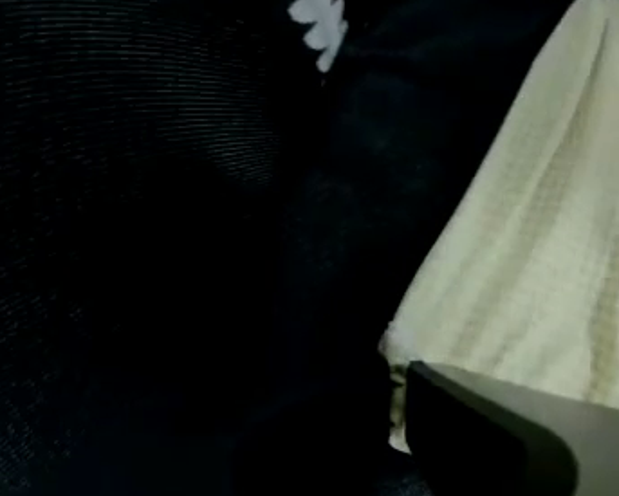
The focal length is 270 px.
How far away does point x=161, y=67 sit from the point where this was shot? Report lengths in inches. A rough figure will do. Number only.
4
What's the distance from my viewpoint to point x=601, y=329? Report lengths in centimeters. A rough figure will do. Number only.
8
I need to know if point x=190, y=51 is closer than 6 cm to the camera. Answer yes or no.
No
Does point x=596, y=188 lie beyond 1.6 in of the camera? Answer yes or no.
Yes
